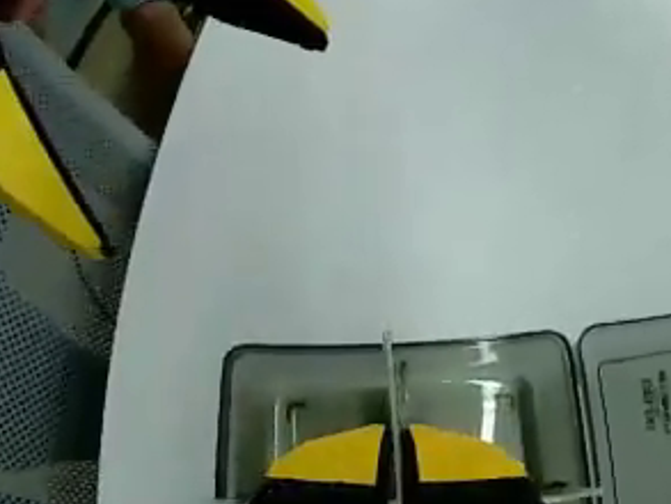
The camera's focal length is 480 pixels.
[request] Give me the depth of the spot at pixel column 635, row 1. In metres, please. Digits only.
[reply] 0.307
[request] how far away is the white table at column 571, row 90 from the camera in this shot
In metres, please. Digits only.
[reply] 0.264
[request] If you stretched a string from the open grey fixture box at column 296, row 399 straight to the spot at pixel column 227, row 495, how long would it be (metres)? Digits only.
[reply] 0.061
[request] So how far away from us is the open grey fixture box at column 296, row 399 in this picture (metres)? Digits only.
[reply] 0.196
